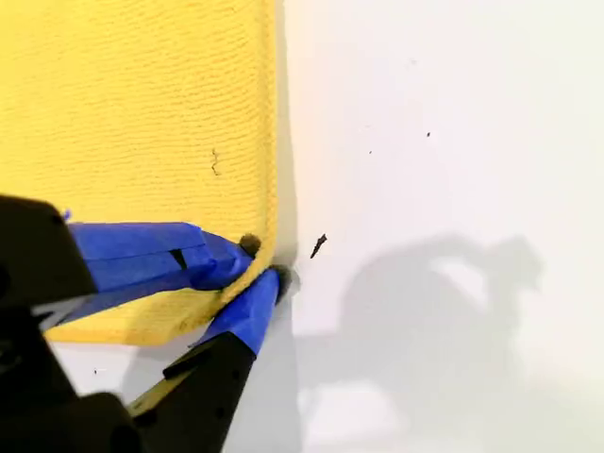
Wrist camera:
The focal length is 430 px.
How far from the camera would you say pixel (486,175) is (cm)? Number only.
Answer:
12.8
Work out how far pixel (456,228) is from the camera's viewpoint. Report lengths in cm. Number only.
Answer:
13.0
Find the depth of pixel (565,298). Report lengths in cm. Number only.
Answer:
12.0
If I drew a straight line from pixel (381,18) to pixel (456,228), how long would it be (cm)? Number only.
Answer:
7.3
20 cm — is pixel (381,18) closer than that to the camera? Yes or no?
Answer:
Yes
Relative to the camera, is pixel (178,206) farther off than pixel (483,277)? Yes or no?
Answer:
Yes
How far away does pixel (335,426) sit from the point where this was shot (cm)? Number only.
Answer:
14.1
